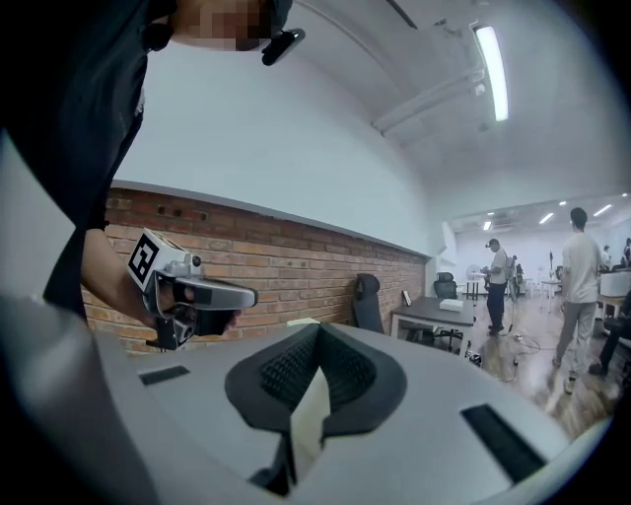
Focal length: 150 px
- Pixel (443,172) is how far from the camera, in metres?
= 2.14
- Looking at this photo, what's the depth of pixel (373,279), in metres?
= 1.08
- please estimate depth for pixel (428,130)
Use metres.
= 1.48
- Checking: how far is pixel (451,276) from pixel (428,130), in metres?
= 2.39
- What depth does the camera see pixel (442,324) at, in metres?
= 0.99
